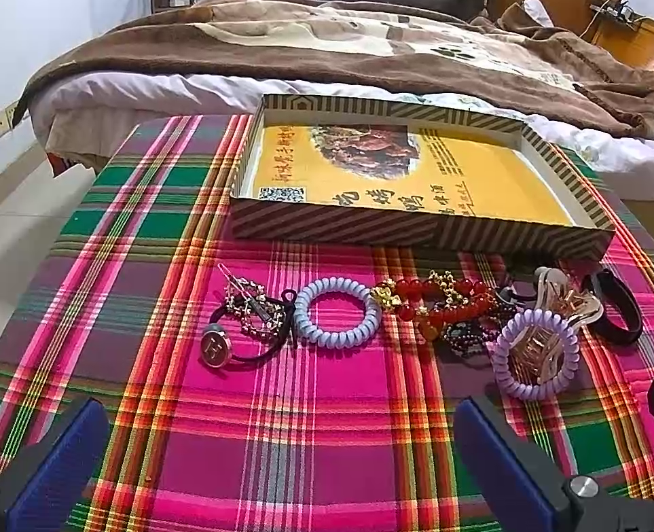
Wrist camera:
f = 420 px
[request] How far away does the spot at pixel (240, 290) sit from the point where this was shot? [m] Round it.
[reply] Around 0.25 meters
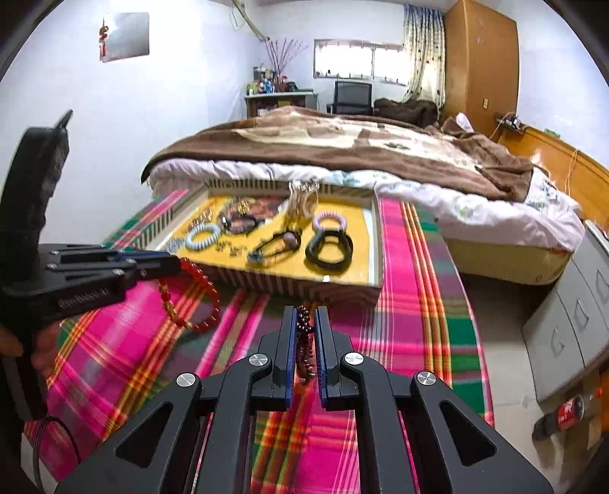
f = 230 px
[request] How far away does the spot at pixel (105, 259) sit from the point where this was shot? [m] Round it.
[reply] Around 0.15 meters
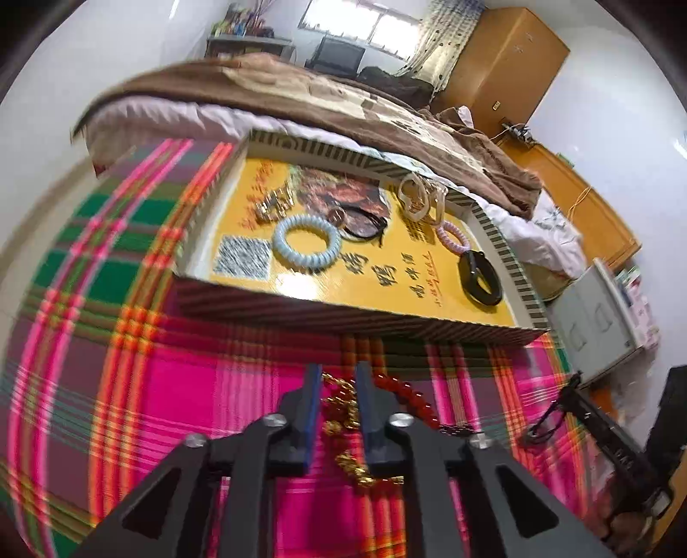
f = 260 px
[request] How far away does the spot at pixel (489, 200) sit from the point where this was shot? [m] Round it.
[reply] Around 0.73 meters
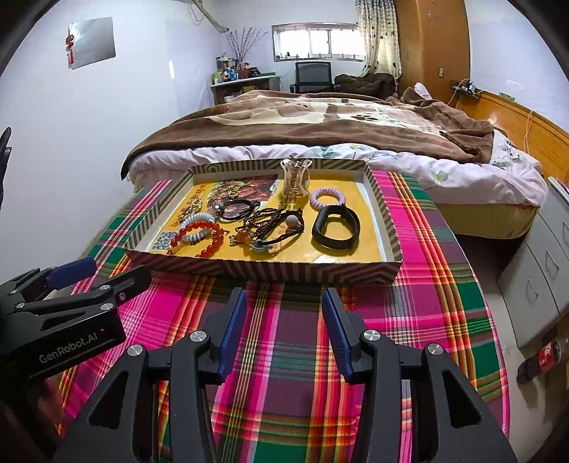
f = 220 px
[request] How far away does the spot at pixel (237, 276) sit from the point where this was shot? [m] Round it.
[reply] Around 0.22 meters
